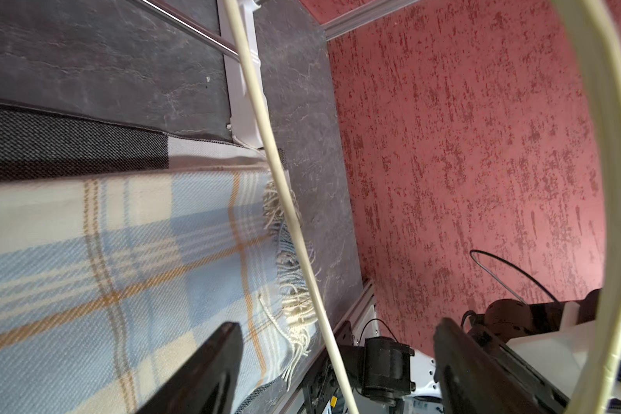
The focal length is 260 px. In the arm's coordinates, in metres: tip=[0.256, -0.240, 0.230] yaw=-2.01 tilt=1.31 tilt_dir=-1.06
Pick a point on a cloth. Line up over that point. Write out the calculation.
Cloth: pixel (112, 267)
Going straight down, the gripper lands at: (61, 324)
Gap right in the image ≈ 0.017 m
Gap up in the image ≈ 0.036 m
Image right, in the arm's axes = (cos(yaw), sin(yaw)) = (cos(-2.01), sin(-2.01)) = (-0.425, -0.905)
Image up, in the arm's axes = (-sin(yaw), cos(yaw)) = (0.905, -0.425)
Move = gap right × image right + gap up × image up = 0.017 × (-0.425, -0.905) + 0.036 × (0.905, -0.425) = (0.025, -0.031) m
Goal = tip + move = (0.256, -0.240) + (0.025, -0.031) = (0.281, -0.271) m
Length of the move = √(0.025² + (-0.031)²) = 0.040 m
Lined up before the move (within 0.02 m)? 0.040 ≥ 0.02, so no
